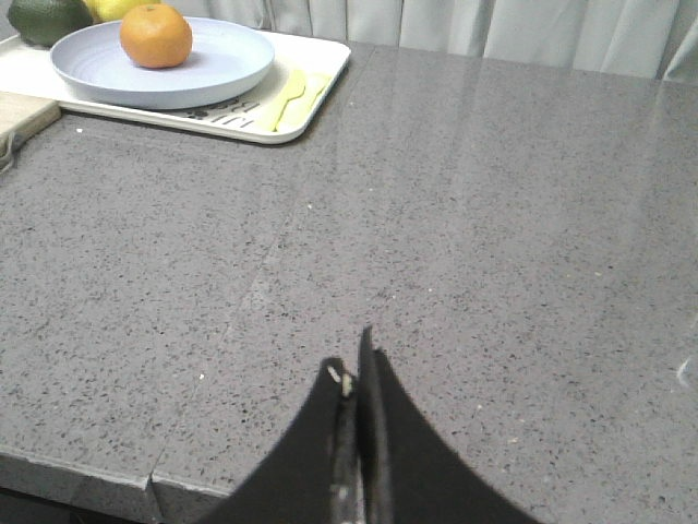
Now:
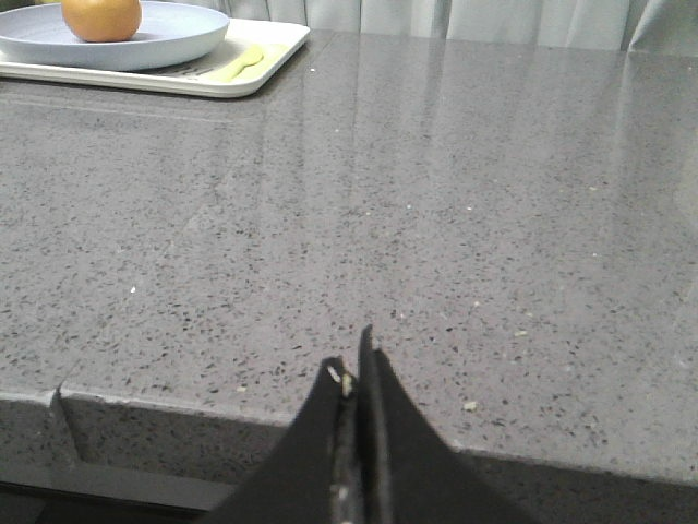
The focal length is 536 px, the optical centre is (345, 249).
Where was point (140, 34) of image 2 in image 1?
[192, 55]
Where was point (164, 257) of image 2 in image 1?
[224, 341]
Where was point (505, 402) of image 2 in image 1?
hidden
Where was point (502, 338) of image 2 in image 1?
[496, 444]
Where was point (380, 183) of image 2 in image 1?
[406, 259]
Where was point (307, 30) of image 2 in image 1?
[347, 51]
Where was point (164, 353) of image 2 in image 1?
[228, 445]
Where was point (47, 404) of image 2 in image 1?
[143, 488]
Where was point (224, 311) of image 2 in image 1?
[272, 403]
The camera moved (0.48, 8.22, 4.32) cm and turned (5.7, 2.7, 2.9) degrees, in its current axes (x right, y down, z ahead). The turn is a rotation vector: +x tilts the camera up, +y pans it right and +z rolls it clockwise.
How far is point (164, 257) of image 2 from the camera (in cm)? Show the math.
Match in image 1: (224, 341)
Lens distortion: small
Corrected for the turn = (224, 341) rotated by (-5.7, -2.7, -2.9) degrees = (200, 405)
Shift in y = 405 - 257 = 148 px
Pixels from centre = 405 - 249 = 156 px
Depth = (focal length × move down - pixels from centre × move ahead) / shift = (536 × 8.22 - 156 × 4.32) / 148 = (4405.92 - 673.92) / 148 = 3732 / 148 = 25.2 cm
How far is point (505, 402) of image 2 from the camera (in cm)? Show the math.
Match in image 1: hidden, so can't triangulate
Depth ≈ 18.7 cm
